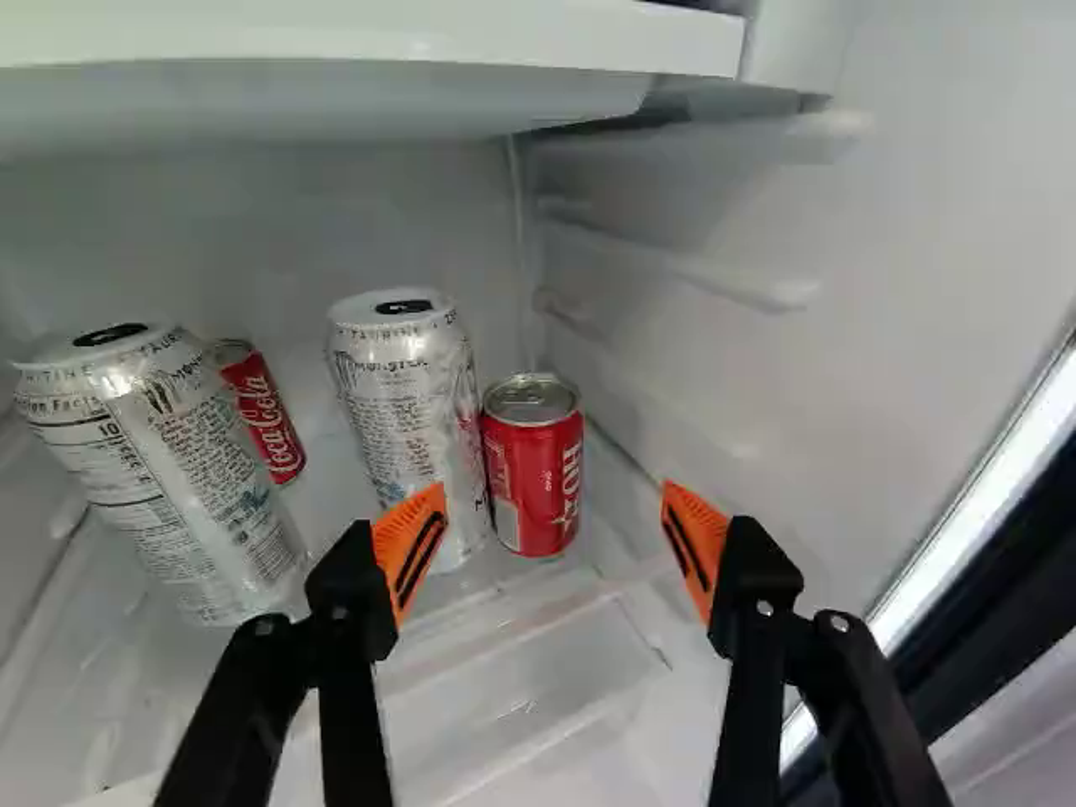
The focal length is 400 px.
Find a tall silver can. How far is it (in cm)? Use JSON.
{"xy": [400, 394], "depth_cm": 17.5}
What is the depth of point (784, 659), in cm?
10.4
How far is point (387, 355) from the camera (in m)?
0.167
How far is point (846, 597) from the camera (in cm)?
19.0
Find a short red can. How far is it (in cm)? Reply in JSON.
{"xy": [533, 466], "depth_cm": 21.1}
